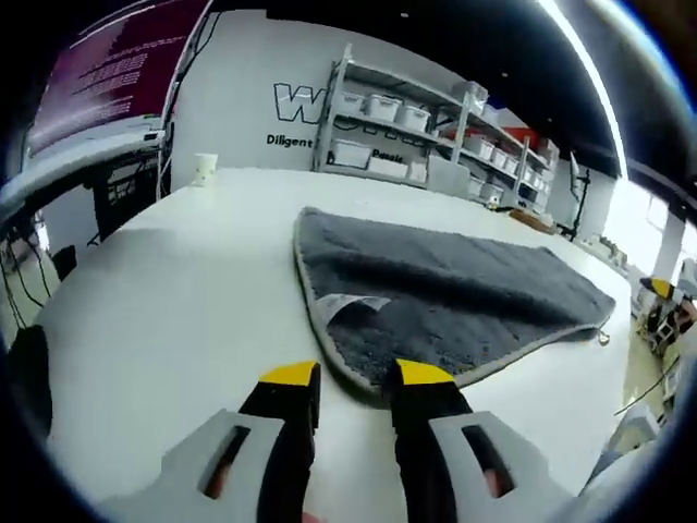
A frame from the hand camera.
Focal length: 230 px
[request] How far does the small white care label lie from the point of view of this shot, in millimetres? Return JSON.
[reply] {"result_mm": 170}
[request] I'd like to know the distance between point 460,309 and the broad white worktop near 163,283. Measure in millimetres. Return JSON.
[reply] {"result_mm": 271}
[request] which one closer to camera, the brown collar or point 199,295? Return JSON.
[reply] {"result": null}
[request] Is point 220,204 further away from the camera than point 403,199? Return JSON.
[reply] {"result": false}
